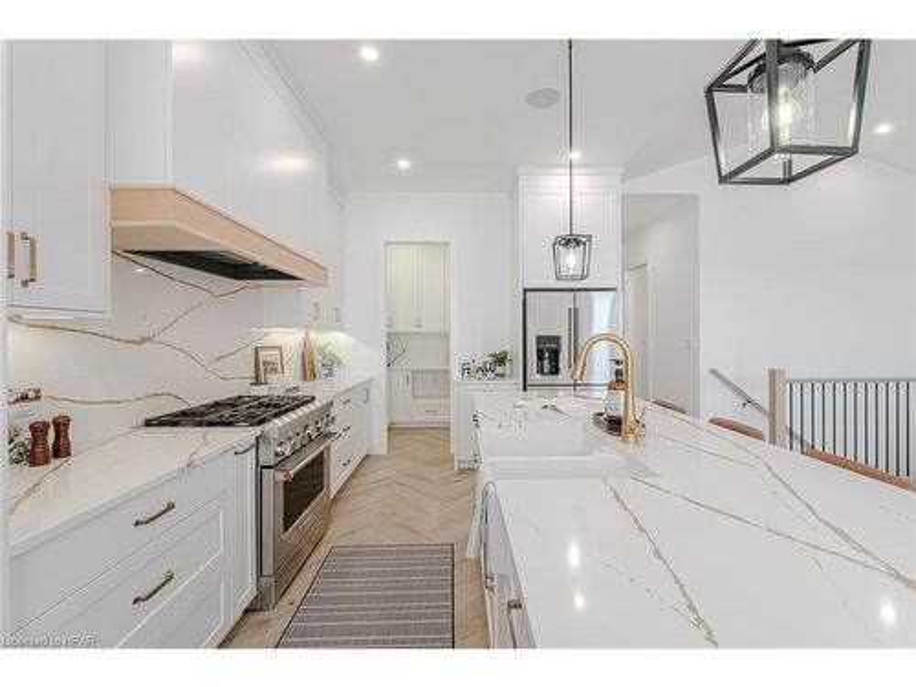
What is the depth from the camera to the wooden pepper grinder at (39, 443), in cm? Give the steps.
Edges: (40, 420), (39, 466)
Physical size parallel to the image plane: about 14.9 cm
Size in pixels = sqrt((40 - 39)^2 + (466 - 420)^2) = 46 px
Focal length: about 430 px
Depth = focal length * physical size / size in pixels = 430 * 14.9 / 46 = 139.3 cm
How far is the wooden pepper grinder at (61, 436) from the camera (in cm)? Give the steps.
Edges: (61, 414), (61, 458)
Physical size parallel to the image plane: about 15.1 cm
Size in pixels = 458 - 414 = 44 px
Depth = focal length * physical size / size in pixels = 430 * 15.1 / 44 = 147.6 cm
